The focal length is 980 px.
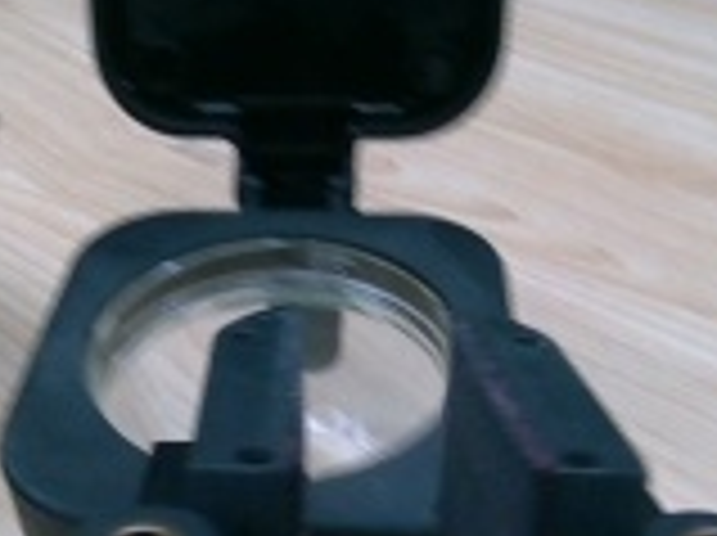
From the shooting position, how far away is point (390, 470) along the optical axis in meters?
0.126

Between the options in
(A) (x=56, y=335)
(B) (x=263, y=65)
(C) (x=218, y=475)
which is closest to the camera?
(C) (x=218, y=475)

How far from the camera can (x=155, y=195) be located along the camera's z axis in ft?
1.113

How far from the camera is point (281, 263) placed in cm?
17.2

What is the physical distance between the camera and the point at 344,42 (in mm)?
178

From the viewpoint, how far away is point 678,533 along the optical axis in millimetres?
71

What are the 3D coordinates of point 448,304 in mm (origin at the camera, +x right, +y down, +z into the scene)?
(14, 6, 154)

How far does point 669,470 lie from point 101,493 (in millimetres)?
160

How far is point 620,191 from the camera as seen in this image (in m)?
0.343

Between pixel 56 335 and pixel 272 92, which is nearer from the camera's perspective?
pixel 56 335

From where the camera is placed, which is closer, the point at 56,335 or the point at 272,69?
the point at 56,335

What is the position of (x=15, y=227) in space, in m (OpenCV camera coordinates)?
(-0.115, -0.013, 0.323)

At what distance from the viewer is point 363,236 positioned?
0.558 feet

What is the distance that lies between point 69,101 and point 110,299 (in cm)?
26.6

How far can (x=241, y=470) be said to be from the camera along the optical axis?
0.074 meters

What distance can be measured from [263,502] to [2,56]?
407 millimetres

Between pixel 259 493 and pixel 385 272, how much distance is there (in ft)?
0.313

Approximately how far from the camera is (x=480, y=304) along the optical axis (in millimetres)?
152

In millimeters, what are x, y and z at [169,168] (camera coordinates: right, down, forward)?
(-69, -35, 355)

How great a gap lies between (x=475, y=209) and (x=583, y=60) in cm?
13.0

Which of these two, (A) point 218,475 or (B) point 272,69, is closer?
(A) point 218,475

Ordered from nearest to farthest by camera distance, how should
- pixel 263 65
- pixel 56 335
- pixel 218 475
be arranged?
pixel 218 475, pixel 56 335, pixel 263 65
